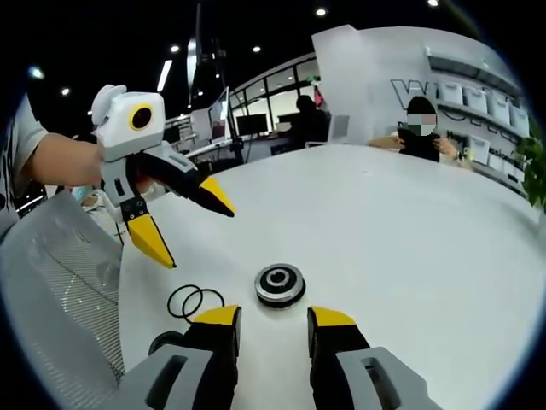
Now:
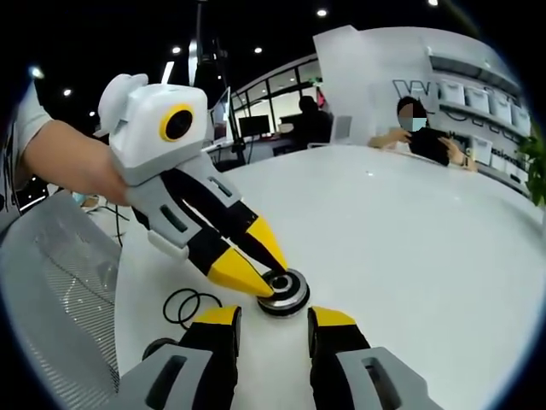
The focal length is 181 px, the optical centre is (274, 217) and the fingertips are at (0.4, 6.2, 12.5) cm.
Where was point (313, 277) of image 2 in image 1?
[310, 273]
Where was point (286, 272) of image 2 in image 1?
[283, 267]
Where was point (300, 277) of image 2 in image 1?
[297, 272]
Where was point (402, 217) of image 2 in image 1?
[398, 216]
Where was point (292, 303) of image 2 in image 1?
[289, 296]
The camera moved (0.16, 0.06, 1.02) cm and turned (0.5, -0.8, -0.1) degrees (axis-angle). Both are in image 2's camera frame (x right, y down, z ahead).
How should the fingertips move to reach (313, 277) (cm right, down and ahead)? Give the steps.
In image 1: (310, 273)
Lens distortion: small
Without the rotation = (310, 273) rotated by (-0.5, 0.8, 0.1) degrees = (313, 275)
Parallax in y = 275 − 277 = -2 px, too small to triangulate
Depth by eye ≈ 16.0 cm
Right of the camera ≈ 3.6 cm
Down from the camera ≈ 5.6 cm
Offset = (right, down, depth) − fingertips = (3.6, 5.6, 16.0) − (0.4, 6.2, 12.5) = (3.2, -0.6, 3.5) cm
Would closing now pinch that exact spot? no
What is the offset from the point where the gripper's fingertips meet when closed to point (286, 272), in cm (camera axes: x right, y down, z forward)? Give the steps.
In image 1: (283, 267)
Lens distortion: small
Without the rotation = (283, 267) rotated by (-0.5, 0.8, 0.1) degrees = (285, 269)
Parallax in y = 269 − 272 = -3 px, too small to triangulate
Depth by eye ≈ 14.5 cm
Right of the camera = (x − centre x) × depth ÷ focal length = (286 − 274) × 14.5 ÷ 181 = 1.0 cm
Down from the camera = (y − centre y) × depth ÷ focal length = (272 − 217) × 14.5 ÷ 181 = 4.4 cm
Offset = (right, down, depth) − fingertips = (1.0, 4.4, 14.5) − (0.4, 6.2, 12.5) = (0.6, -1.8, 2.0) cm
Would closing now pinch that exact spot? no
